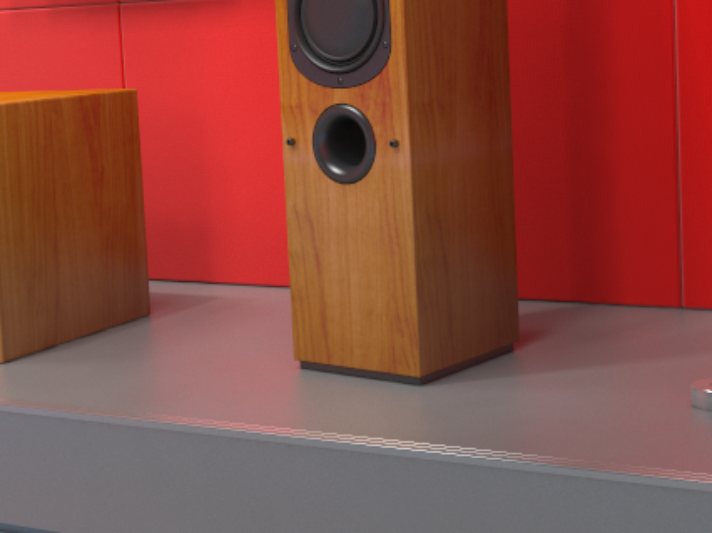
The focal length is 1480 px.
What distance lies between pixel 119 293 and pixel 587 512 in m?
1.01

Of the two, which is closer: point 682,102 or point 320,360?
point 320,360

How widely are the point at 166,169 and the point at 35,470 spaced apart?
2.98ft

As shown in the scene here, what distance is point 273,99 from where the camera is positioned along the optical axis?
2.49 metres

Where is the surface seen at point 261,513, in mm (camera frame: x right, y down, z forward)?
(-105, 274, 1664)

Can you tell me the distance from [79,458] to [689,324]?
2.87ft

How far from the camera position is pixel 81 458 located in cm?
178

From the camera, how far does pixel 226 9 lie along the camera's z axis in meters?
2.50

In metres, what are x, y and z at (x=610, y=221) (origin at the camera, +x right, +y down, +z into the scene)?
(0.38, -0.07, 2.25)

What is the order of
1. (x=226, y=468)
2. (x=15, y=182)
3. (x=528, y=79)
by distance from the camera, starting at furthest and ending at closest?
(x=528, y=79)
(x=15, y=182)
(x=226, y=468)

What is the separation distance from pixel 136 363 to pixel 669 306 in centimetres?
80

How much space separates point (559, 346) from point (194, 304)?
68 cm

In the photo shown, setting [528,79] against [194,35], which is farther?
[194,35]

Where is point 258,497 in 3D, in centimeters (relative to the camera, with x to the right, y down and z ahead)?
(-11, 26, 166)

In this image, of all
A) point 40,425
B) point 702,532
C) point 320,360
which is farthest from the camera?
point 320,360

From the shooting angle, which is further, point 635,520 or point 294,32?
point 294,32

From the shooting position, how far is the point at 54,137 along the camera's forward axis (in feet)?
6.97

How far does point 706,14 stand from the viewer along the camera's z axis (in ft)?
6.97

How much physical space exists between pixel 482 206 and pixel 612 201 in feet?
1.31

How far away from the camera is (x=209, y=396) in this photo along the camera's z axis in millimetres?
1823

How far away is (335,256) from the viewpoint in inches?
73.8

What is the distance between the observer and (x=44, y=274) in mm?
2119

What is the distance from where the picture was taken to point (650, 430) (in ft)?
5.25
